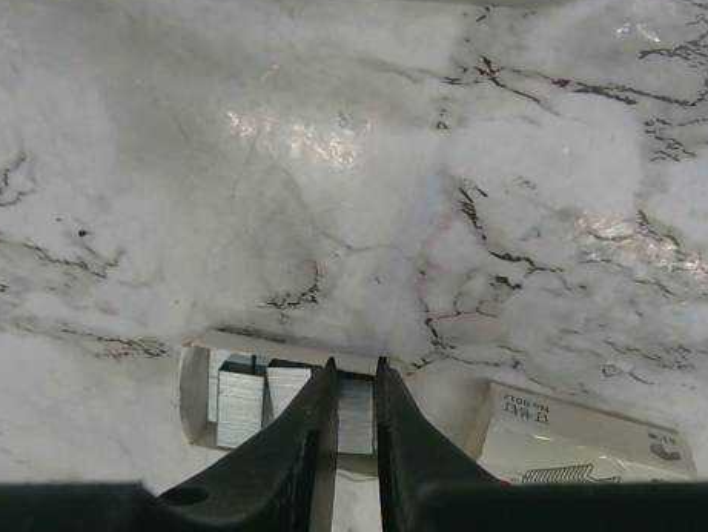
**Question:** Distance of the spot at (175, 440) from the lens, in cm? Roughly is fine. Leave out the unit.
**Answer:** 19

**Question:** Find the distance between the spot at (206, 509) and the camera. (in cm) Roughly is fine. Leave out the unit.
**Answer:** 7

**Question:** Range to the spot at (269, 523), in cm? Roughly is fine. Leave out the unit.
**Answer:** 6

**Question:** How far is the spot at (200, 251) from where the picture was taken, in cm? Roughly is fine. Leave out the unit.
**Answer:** 16

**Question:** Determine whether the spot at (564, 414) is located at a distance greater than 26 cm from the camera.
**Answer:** Nope.

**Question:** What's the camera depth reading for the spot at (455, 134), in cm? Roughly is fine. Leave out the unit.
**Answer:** 13

